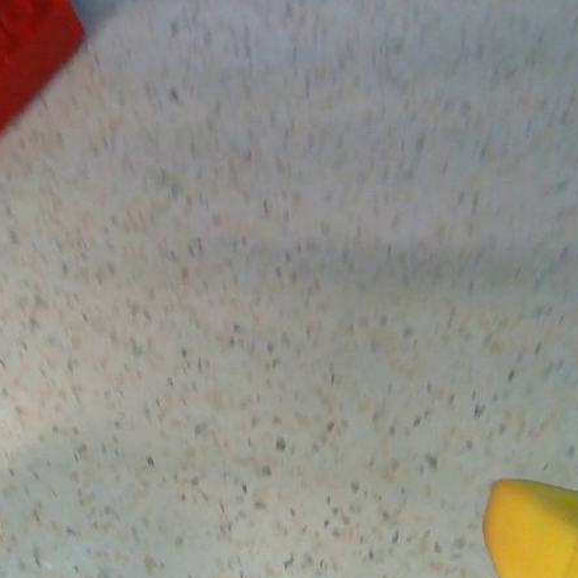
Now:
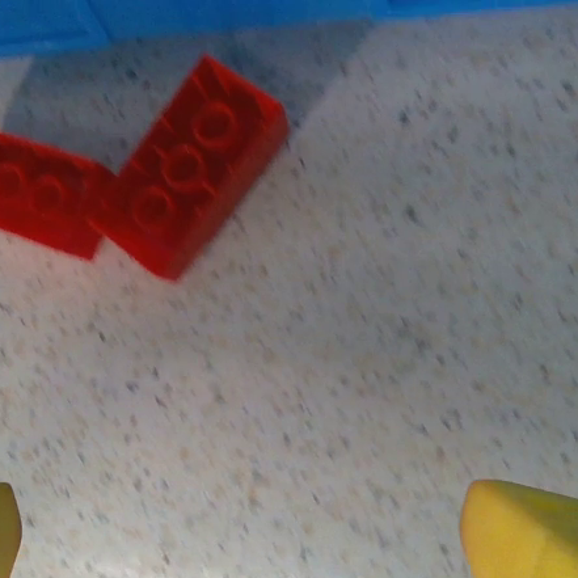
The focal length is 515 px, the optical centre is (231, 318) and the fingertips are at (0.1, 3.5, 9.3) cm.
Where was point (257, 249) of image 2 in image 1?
[56, 122]
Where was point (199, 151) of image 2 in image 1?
[3, 30]
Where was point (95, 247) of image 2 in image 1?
out of view
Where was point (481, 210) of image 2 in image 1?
[225, 91]
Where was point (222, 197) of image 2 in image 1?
[16, 64]
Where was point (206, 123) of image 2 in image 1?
[10, 10]
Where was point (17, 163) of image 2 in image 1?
out of view
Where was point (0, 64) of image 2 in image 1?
out of view
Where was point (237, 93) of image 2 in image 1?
out of view
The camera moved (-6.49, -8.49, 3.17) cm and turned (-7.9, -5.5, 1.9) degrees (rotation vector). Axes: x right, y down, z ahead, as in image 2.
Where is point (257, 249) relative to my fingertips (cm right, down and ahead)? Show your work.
Same point in image 1: (56, 122)
Lens distortion: small
Corrected for the turn = (56, 122) rotated by (7.9, 5.5, -1.9) degrees = (93, 48)
Shift in y = 48 − 249 = -201 px
Pixels from centre = 48 − 318 = -270 px
Depth = (focal length × move down − pixels from centre × move ahead) / shift = (515 × (-8.49) − (-270) × 3.17) / (-201) = (-4372.35 − (-855.9)) / (-201) = -3516.45 / (-201) = 17.5 cm
Right of the camera = (x − centre x) × depth / focal length = (257 − 231) × 17.5 / 515 = 0.9 cm
Down from the camera = (y − centre y) × depth / focal length = (249 − 318) × 17.5 / 515 = -2.3 cm
Offset = (right, down, depth) − fingertips = (0.9, -2.3, 17.5) − (0.1, 3.5, 9.3) = (0.8, -5.8, 8.2) cm
Would closing now pinch that exact spot? no
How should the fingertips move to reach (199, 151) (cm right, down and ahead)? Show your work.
Same point in image 1: (3, 30)
Lens distortion: small
Corrected for the turn = (3, 30) rotated by (7.9, 5.5, -1.9) degrees = (31, -50)
Shift in y = -50 − 151 = -201 px
Pixels from centre = -50 − 318 = -368 px
Depth = (focal length × move down − pixels from centre × move ahead) / shift = (515 × (-8.49) − (-368) × 3.17) / (-201) = (-4372.35 − (-1166.56)) / (-201) = -3205.79 / (-201) = 15.9 cm
Right of the camera = (x − centre x) × depth / focal length = (199 − 231) × 15.9 / 515 = -1.0 cm
Down from the camera = (y − centre y) × depth / focal length = (151 − 318) × 15.9 / 515 = -5.2 cm
Offset = (right, down, depth) − fingertips = (-1.0, -5.2, 15.9) − (0.1, 3.5, 9.3) = (-1.1, -8.7, 6.6) cm
Would closing now pinch that exact spot? no
